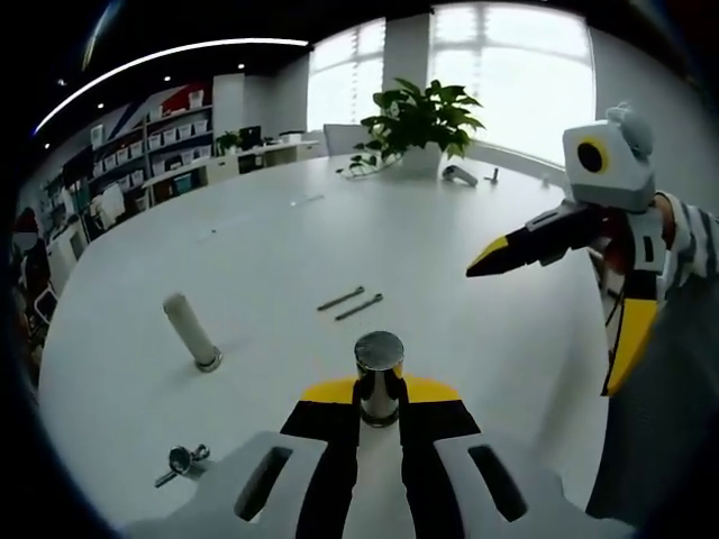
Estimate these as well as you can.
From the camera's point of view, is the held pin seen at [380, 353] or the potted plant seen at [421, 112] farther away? potted plant
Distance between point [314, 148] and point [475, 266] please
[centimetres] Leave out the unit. 336.3
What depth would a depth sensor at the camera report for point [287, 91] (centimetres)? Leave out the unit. 352.7
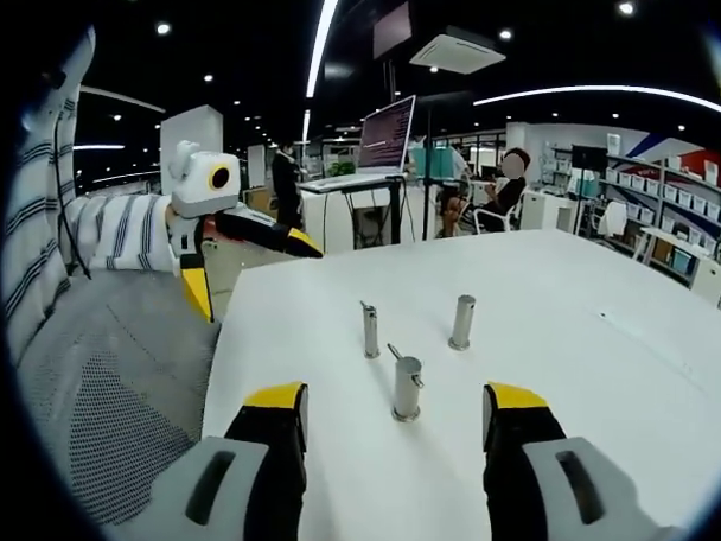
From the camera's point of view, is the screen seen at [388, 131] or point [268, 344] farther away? screen seen at [388, 131]
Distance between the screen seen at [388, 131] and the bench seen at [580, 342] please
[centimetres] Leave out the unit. 74.3
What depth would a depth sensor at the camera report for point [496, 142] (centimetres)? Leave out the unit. 486.6
